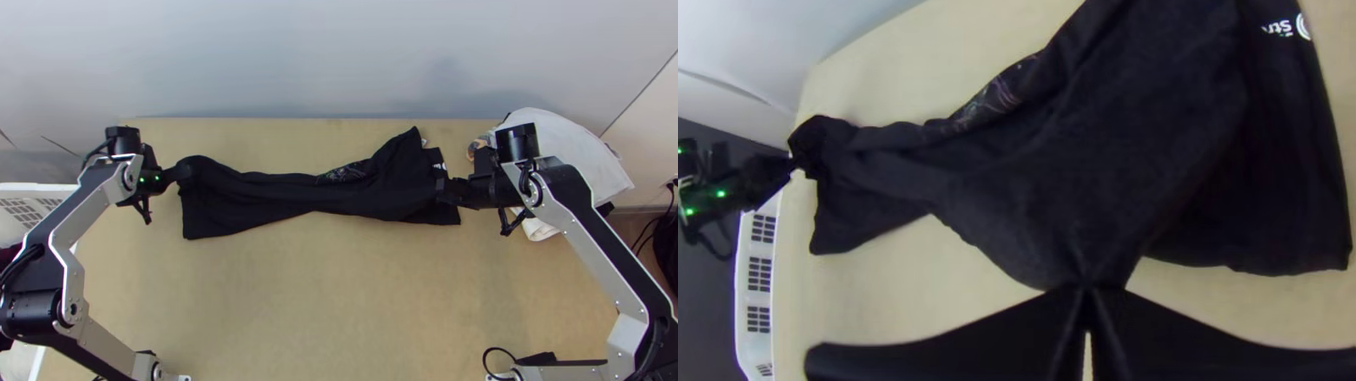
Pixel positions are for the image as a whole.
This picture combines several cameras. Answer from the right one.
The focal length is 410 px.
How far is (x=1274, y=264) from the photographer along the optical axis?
0.20 m

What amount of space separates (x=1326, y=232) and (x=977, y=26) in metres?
0.39

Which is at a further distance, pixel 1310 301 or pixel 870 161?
pixel 870 161

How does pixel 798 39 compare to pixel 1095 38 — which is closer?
pixel 1095 38

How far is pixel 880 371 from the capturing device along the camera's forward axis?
0.04 metres

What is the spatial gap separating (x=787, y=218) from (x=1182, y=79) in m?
0.74

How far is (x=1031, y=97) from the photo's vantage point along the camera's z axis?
31.8cm

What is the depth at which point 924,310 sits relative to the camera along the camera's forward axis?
39.5 centimetres

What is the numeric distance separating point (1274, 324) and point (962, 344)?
0.741 ft

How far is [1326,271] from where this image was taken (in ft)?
0.61

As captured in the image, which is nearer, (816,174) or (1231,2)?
(1231,2)

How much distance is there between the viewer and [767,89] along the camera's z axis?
0.91 m

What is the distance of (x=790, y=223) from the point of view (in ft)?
2.25

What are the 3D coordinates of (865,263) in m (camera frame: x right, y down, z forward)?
(-0.195, 0.091, 0.482)

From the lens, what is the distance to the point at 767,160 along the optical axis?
506mm

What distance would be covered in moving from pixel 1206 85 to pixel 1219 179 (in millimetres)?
60

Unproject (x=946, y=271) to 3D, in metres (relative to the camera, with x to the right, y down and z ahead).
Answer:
(-0.070, 0.078, 0.383)

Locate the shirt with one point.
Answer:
[1090, 163]
